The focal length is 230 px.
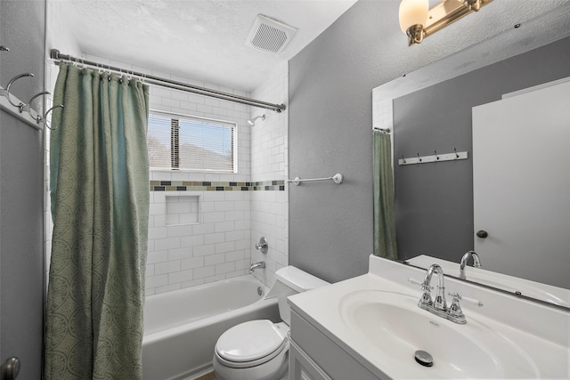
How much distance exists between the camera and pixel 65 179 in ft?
3.88

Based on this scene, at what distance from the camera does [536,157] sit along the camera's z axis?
737mm

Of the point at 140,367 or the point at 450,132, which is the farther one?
the point at 140,367

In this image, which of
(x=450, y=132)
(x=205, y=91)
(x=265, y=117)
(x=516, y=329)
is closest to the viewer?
(x=516, y=329)

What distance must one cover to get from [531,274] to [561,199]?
0.26 metres

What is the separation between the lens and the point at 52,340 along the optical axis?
1.11 metres

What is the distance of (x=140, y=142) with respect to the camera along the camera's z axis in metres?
1.45

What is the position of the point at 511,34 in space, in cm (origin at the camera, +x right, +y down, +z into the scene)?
(80, -55, 80)

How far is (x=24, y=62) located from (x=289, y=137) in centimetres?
156

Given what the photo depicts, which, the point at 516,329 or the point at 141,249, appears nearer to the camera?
the point at 516,329

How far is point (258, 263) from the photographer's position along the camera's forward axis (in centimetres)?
235

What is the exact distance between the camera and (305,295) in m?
0.95

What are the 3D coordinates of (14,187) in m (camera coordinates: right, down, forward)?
(-1.03, -0.01, 0.86)

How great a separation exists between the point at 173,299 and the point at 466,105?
2.64 metres

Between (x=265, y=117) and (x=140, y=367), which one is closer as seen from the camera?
(x=140, y=367)

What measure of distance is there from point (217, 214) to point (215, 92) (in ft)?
4.24

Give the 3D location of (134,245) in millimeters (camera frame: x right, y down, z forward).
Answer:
(-860, 315, 1292)

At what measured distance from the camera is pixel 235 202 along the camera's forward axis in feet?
8.50

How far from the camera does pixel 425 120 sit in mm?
1049

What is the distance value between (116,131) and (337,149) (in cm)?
137

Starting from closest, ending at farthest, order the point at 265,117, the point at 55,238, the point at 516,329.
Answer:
the point at 516,329
the point at 55,238
the point at 265,117

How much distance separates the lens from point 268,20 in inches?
59.6

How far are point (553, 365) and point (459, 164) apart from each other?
656 millimetres
